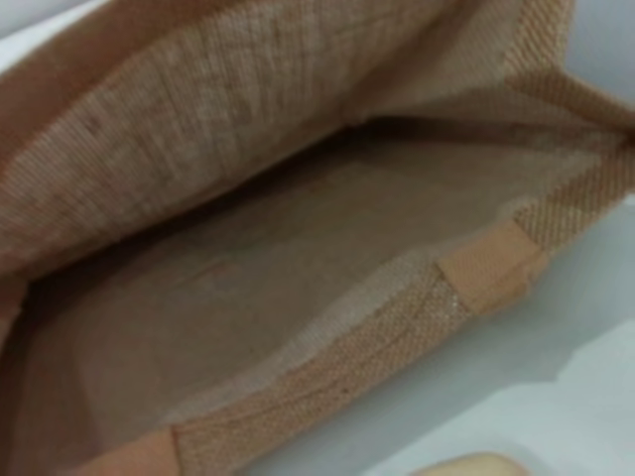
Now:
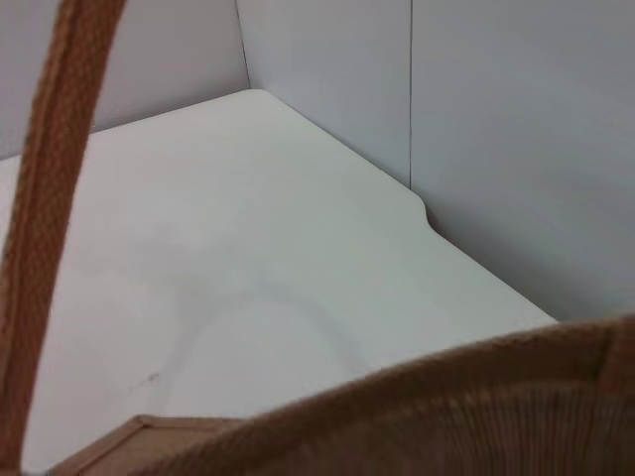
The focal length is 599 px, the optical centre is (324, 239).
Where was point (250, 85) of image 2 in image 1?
out of view
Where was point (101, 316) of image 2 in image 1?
out of view
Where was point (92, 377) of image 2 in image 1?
out of view
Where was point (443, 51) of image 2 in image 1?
out of view
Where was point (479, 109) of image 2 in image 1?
out of view
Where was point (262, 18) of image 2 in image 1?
out of view
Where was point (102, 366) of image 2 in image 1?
out of view
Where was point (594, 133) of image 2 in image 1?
out of view
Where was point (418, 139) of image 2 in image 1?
out of view
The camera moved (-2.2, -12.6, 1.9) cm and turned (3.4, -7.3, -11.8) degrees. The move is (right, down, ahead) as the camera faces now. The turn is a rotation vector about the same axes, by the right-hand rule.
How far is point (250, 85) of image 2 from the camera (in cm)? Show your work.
Match in image 1: out of view, so can't triangulate
Depth: about 91.5 cm
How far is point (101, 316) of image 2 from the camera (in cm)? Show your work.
Match in image 1: out of view, so can't triangulate
Depth: about 49.9 cm
